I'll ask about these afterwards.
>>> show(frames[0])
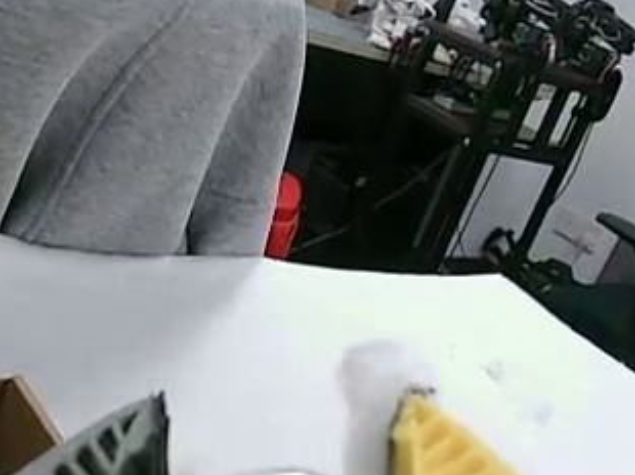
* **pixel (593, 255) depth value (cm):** 279
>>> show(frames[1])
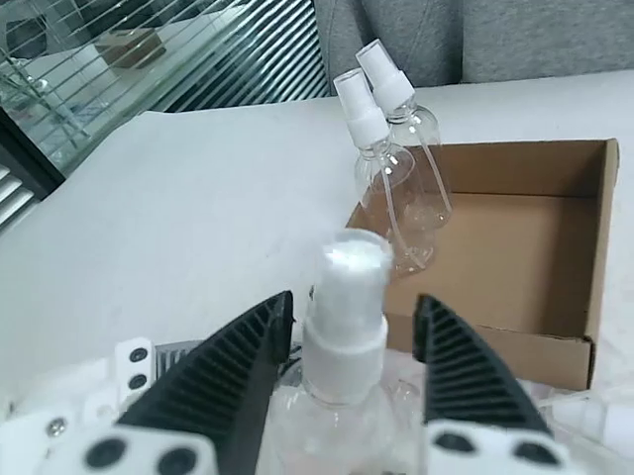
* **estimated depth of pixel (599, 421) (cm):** 23
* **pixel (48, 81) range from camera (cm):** 73
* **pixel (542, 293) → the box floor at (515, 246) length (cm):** 4
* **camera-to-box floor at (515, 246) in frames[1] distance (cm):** 33
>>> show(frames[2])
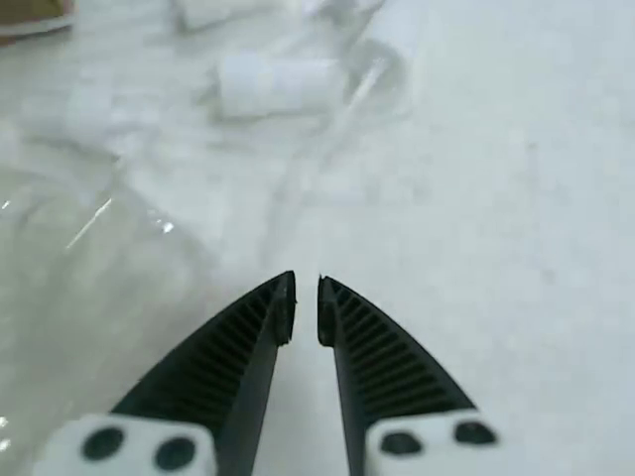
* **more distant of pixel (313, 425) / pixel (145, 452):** pixel (313, 425)
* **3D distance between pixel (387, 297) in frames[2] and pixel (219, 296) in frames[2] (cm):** 7
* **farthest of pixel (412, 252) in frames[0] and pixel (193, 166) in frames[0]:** pixel (412, 252) in frames[0]
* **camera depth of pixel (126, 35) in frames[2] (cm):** 21
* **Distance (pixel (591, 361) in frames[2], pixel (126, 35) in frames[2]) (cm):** 24
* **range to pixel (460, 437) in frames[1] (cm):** 8
